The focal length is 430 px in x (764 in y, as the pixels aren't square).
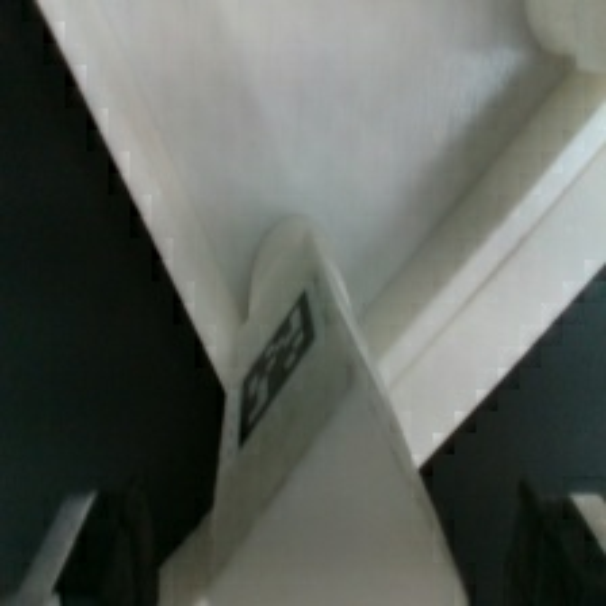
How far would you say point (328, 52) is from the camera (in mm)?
145

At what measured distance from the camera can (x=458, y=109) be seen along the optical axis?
15.4cm

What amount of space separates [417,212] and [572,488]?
0.349 feet

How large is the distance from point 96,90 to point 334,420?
8.8 cm

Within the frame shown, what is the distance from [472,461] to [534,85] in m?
0.09

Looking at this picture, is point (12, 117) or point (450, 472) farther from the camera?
point (450, 472)

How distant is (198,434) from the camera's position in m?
0.17

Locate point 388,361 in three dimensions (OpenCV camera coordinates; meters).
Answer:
(0.027, 0.012, 0.140)

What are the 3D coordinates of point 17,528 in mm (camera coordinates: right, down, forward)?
(-113, 51, 166)

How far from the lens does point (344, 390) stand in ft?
0.23

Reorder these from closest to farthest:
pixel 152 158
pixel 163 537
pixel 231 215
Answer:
pixel 152 158 → pixel 231 215 → pixel 163 537

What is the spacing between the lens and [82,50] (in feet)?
0.38

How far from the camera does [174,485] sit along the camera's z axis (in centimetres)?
17.0

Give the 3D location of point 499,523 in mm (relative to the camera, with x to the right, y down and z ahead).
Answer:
(85, 56, 190)

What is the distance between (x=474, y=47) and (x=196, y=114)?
0.320 ft

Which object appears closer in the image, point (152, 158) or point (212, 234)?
point (152, 158)

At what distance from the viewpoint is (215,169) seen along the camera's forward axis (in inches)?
5.83

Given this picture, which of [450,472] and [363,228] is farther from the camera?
[450,472]

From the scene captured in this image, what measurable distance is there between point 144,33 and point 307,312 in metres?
0.08

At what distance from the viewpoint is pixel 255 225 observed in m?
0.15

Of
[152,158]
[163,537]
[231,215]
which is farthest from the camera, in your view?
[163,537]

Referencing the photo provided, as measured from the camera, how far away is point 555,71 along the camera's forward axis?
0.15m

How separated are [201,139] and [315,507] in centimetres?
9.8
